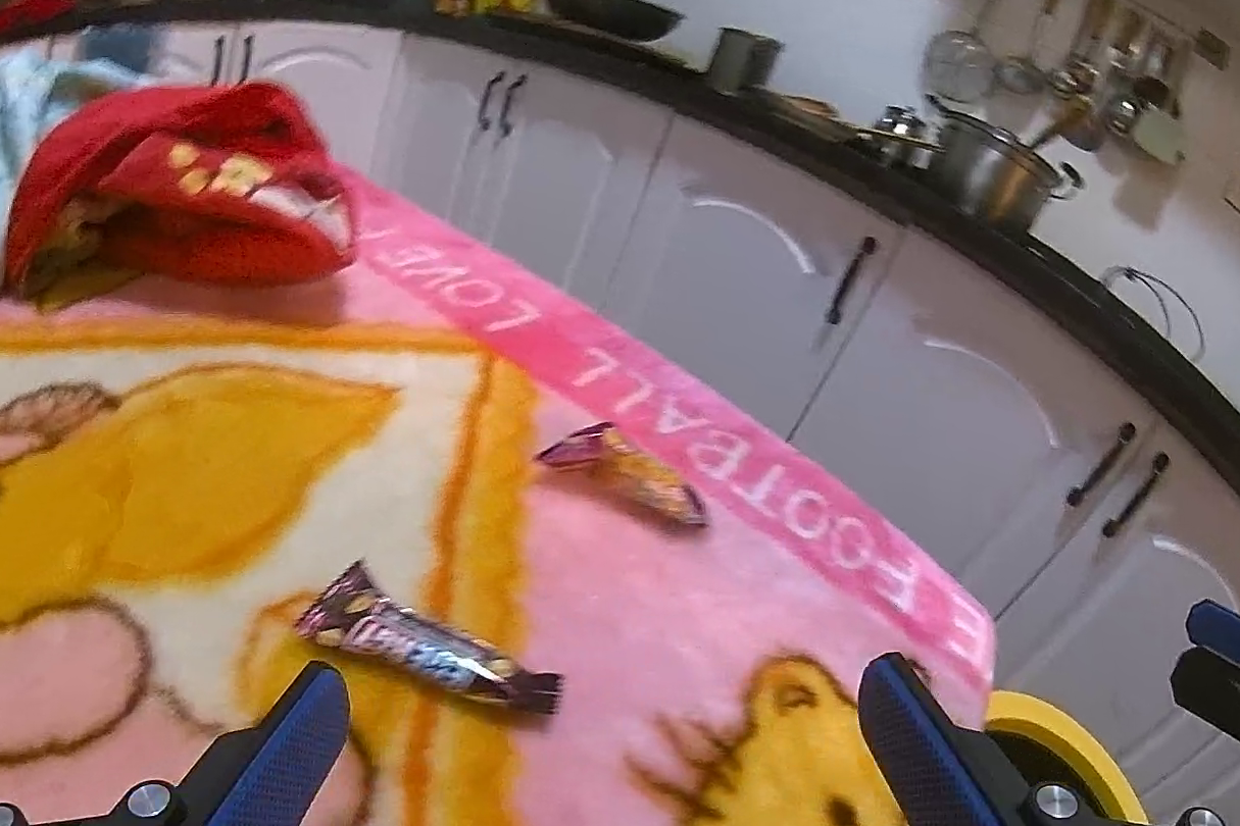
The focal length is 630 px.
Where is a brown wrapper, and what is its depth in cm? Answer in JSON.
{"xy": [354, 617], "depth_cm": 18.1}
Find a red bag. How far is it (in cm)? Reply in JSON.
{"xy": [218, 185], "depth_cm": 24.7}
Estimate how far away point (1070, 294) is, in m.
0.527
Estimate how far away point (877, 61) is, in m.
0.991
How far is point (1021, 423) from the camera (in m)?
0.628
